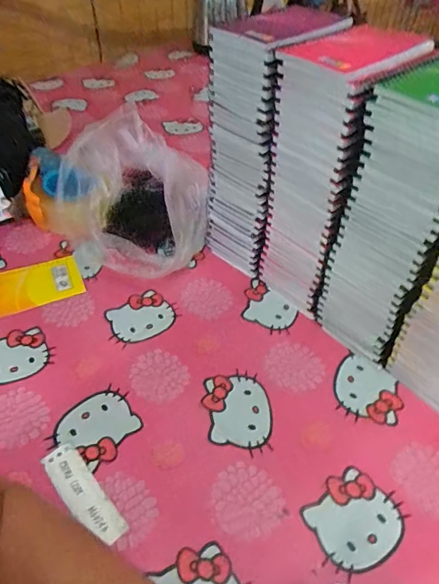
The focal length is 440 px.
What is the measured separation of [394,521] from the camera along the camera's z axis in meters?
0.395

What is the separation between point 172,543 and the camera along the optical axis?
0.381 meters

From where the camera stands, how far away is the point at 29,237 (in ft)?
2.164

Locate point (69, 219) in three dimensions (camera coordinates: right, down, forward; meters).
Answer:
(-0.221, -0.107, 0.653)

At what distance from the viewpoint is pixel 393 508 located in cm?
40.2

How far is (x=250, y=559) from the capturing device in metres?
0.375

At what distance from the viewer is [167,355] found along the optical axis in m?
0.520

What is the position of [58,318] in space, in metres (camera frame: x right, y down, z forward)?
(-0.202, 0.033, 0.559)

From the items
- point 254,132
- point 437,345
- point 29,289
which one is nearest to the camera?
point 437,345

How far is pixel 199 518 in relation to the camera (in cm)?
39.5

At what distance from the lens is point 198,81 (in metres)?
1.274

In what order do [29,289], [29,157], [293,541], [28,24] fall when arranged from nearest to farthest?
1. [293,541]
2. [29,289]
3. [29,157]
4. [28,24]

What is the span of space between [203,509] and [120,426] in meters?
0.118

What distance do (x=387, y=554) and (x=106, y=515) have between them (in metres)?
0.245

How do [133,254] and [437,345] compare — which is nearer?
[437,345]

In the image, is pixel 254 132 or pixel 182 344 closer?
pixel 254 132

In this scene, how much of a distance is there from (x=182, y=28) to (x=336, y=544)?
6.112 ft

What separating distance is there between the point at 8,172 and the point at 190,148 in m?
0.364

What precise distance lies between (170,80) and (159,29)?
718 millimetres

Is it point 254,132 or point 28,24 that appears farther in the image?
point 28,24

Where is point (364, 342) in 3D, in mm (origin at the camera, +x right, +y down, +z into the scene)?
(164, 57, 502)

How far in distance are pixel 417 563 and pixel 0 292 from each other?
0.554 metres

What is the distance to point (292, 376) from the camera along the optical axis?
0.497 metres
